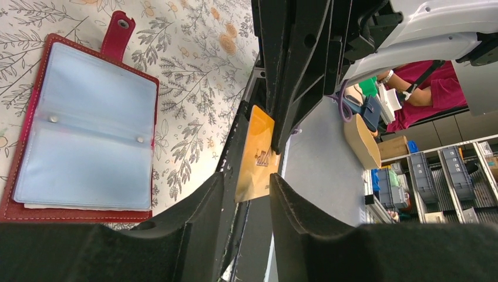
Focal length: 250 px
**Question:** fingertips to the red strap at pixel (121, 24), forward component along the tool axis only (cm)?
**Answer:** 16.2 centimetres from the fingertips.

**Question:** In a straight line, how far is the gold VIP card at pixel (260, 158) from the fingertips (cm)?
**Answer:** 1.7 centimetres from the fingertips.

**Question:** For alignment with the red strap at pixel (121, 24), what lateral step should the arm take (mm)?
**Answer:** For the red strap at pixel (121, 24): 123 millimetres to the left.

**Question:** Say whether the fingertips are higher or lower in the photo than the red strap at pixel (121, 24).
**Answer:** In the photo, the fingertips appear lower than the red strap at pixel (121, 24).

